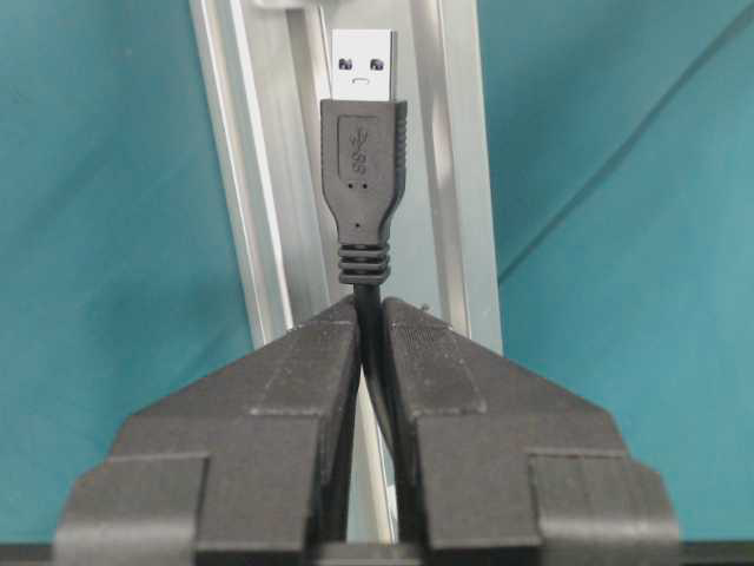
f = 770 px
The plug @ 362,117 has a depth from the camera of 14.2 centimeters.
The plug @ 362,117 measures 1.6 centimeters across.
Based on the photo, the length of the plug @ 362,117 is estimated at 4.8 centimeters.
